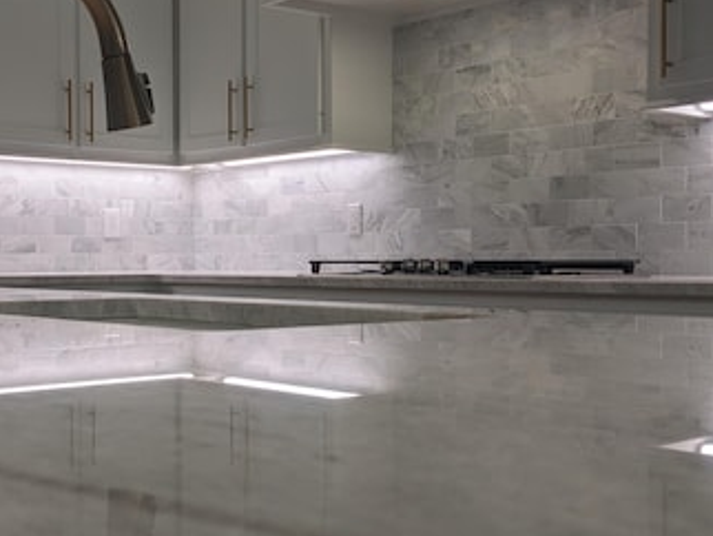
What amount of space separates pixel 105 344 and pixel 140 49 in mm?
3891

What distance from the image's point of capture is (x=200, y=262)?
4938 mm

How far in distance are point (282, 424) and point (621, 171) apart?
3.24 meters

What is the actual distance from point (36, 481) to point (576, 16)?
3.52 metres

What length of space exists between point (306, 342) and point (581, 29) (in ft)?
9.95

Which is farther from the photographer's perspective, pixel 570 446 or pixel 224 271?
pixel 224 271

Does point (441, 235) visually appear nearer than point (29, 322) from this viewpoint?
No

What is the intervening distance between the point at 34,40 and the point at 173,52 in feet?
2.05

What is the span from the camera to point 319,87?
3.97m

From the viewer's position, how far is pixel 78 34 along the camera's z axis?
4.29m

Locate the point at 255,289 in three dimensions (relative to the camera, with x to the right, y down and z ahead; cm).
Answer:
(-35, 7, 397)

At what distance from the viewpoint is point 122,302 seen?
1698mm

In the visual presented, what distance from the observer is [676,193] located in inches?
133

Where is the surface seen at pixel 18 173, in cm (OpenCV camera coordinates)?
(-133, -37, 442)

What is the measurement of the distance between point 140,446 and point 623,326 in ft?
2.37

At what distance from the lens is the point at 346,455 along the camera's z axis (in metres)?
0.34

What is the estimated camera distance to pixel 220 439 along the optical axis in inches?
14.4

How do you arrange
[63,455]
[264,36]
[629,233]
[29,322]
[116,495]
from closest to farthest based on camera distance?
[116,495]
[63,455]
[29,322]
[629,233]
[264,36]

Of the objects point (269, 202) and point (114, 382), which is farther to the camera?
point (269, 202)

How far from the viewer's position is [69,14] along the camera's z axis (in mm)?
4275

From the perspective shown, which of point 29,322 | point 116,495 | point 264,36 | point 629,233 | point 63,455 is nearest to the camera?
point 116,495

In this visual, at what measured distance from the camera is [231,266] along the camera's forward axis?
4.81 m

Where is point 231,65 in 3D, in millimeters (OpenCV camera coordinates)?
(-473, -766, 4324)
